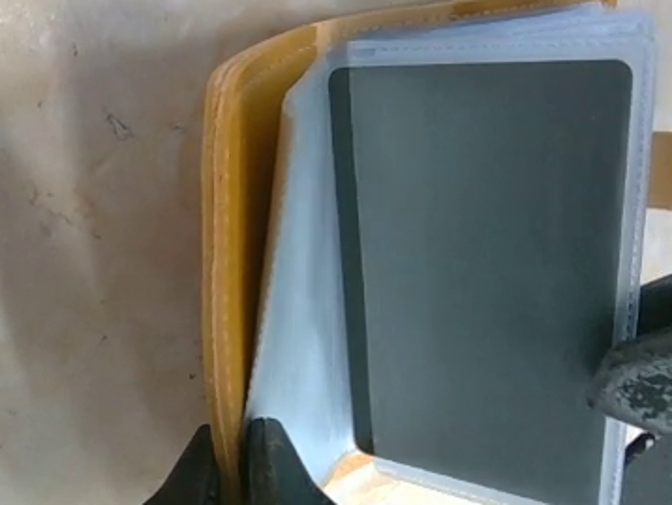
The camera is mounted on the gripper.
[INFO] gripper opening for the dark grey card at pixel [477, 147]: 5.3 cm
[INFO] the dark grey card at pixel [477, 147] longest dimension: 8.3 cm
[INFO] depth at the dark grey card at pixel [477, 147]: 14.2 cm
